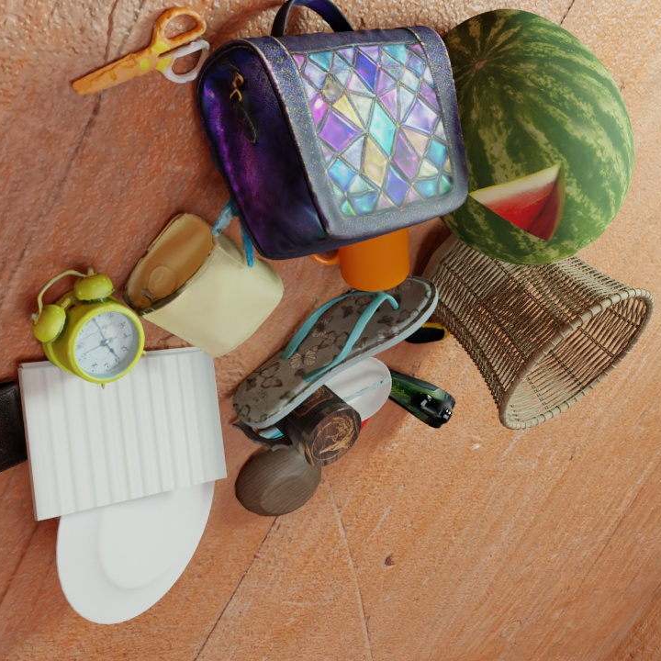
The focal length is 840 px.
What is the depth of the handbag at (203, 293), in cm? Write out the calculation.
Edge pixels: (147, 248), (262, 324)
Real span across the view ≈ 13.3 cm
Span in the image = √((262 - 147)² + (324 - 248)²) = 138 px
Distance = focal length × real span / span in the image = 840 × 13.3 / 138 = 81.0 cm
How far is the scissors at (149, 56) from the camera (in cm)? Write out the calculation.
Edge pixels: (78, 94), (190, 8)
Real span across the view ≈ 11.6 cm
Span in the image = √((190 - 78)² + (94 - 8)²) = 141 px
Distance = focal length × real span / span in the image = 840 × 11.6 / 141 = 69.1 cm
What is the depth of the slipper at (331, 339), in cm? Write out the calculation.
Edge pixels: (233, 410), (429, 282)
Real span across the view ≈ 26.6 cm
Span in the image = √((429 - 233)² + (410 - 282)²) = 234 px
Distance = focal length × real span / span in the image = 840 × 26.6 / 234 = 95.5 cm
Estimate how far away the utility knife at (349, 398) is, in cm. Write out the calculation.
Edge pixels: (270, 438), (369, 367)
Real span across the view ≈ 15.1 cm
Span in the image = √((369 - 270)² + (438 - 367)²) = 122 px
Distance = focal length × real span / span in the image = 840 × 15.1 / 122 = 104.0 cm
